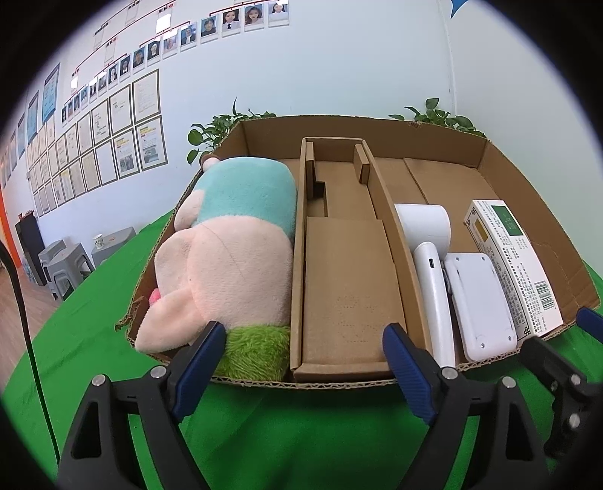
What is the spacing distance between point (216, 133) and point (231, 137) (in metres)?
0.77

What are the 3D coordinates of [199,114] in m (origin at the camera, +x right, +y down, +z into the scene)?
(-0.579, -0.819, 1.008)

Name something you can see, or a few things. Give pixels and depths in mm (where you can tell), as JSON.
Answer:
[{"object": "cardboard insert", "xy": [347, 279], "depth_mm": 159}, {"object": "white hair dryer", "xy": [430, 264], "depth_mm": 176}, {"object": "shallow cardboard box", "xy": [501, 170]}]

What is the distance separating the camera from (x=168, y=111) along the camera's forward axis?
994mm

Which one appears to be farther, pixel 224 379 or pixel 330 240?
pixel 330 240

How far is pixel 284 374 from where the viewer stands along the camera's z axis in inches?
4.68

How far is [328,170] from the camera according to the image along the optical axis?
27.9 centimetres

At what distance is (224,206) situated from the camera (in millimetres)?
151

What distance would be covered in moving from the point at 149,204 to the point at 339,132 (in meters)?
1.49

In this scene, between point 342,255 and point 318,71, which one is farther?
point 318,71

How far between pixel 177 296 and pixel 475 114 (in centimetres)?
124.1

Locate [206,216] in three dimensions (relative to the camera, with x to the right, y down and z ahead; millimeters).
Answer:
(-67, -31, 149)

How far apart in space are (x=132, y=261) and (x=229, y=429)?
15.03 inches

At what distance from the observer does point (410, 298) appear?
0.14 meters

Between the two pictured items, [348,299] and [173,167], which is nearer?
[348,299]

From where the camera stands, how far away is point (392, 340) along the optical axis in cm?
10.0

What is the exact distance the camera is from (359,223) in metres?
0.20

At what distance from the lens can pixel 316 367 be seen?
0.352ft
